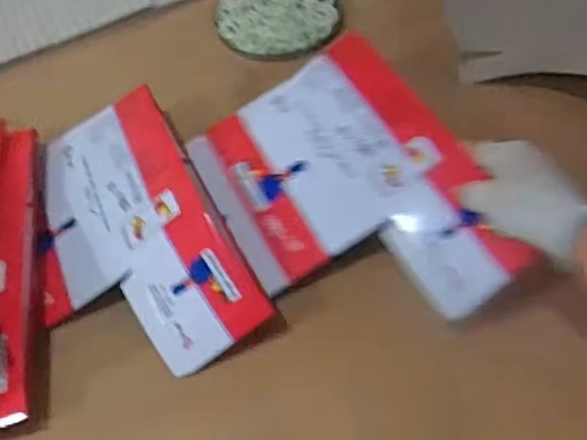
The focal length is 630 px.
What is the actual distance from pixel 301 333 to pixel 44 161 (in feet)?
1.215

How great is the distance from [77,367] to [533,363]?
405mm

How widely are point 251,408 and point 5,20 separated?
65.8cm

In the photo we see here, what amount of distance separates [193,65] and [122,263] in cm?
32.4

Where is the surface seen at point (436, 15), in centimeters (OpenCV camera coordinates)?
(17.5, -25.1, 78.1)

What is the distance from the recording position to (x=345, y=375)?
1.774ft

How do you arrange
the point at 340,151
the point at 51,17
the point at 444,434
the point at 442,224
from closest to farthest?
the point at 444,434, the point at 442,224, the point at 340,151, the point at 51,17

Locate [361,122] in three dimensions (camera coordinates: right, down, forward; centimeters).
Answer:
(6.9, -9.9, 64.1)

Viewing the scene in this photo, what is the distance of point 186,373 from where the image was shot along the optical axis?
55.8 centimetres

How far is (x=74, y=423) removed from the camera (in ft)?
1.789

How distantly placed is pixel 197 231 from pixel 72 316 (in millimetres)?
147

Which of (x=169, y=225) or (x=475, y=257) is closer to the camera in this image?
(x=475, y=257)

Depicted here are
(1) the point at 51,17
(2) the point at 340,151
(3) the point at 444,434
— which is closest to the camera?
(3) the point at 444,434

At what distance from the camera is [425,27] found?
796 millimetres

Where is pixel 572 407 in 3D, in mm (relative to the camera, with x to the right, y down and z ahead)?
(222, 149, 483)

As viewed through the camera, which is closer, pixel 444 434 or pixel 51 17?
pixel 444 434

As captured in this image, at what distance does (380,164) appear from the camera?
0.613 m

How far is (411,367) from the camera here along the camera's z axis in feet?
1.736

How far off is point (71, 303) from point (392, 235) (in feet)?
1.027

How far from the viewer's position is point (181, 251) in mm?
583

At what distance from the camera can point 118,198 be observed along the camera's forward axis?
0.649m

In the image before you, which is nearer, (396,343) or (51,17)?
(396,343)

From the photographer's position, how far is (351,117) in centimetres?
64.6
